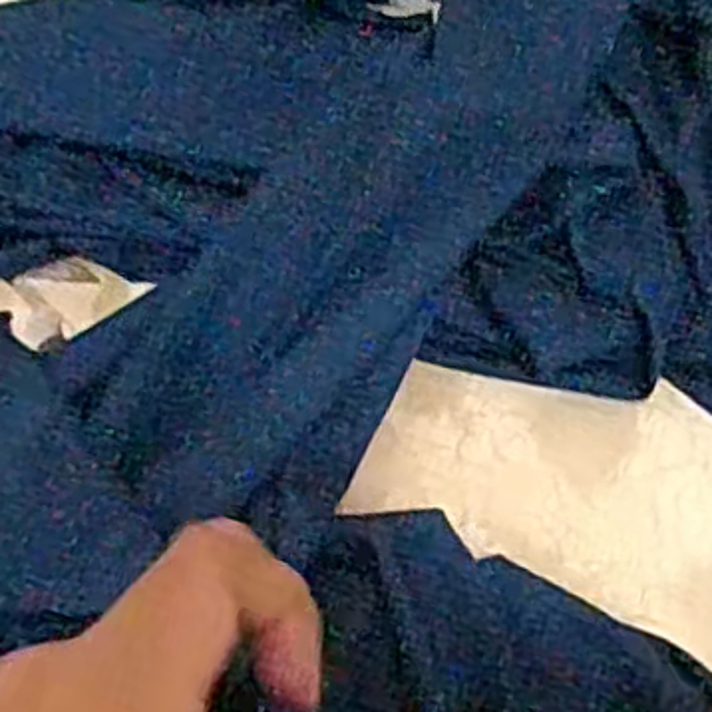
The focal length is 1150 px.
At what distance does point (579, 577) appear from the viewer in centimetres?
42.8

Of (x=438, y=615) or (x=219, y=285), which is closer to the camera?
(x=438, y=615)

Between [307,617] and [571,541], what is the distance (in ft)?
0.641

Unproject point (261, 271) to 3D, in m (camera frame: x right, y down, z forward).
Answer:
(-0.038, -0.034, 0.464)

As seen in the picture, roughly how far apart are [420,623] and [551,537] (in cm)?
7.6

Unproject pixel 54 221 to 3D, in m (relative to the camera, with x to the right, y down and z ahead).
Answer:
(-0.129, -0.058, 0.493)

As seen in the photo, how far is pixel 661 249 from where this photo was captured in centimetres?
46.7

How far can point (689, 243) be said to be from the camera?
0.468 meters

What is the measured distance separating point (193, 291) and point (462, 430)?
0.122 metres

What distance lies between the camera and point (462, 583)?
395 mm

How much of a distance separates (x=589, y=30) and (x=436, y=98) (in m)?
0.077

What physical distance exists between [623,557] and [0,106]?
32.2 centimetres

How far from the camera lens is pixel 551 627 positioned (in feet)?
1.297

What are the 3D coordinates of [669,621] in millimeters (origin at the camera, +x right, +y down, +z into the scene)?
(114, 96, 420)

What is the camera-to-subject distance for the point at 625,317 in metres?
0.462

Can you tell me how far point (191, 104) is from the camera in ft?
1.648

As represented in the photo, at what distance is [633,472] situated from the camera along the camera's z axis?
456 millimetres

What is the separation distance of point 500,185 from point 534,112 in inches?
1.64

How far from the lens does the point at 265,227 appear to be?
47.5 centimetres
